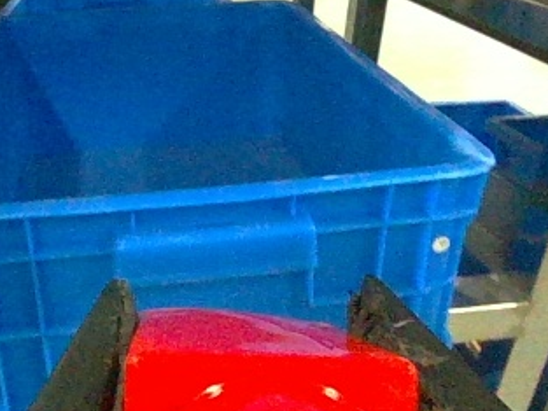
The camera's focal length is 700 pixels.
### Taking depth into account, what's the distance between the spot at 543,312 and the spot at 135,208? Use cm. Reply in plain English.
Straight-line distance, the spot at 543,312 to the spot at 135,208: 39.6 centimetres.

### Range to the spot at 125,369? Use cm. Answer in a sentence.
Looking through the camera, the spot at 125,369 is about 7.6 centimetres away.

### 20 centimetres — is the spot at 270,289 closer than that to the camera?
no

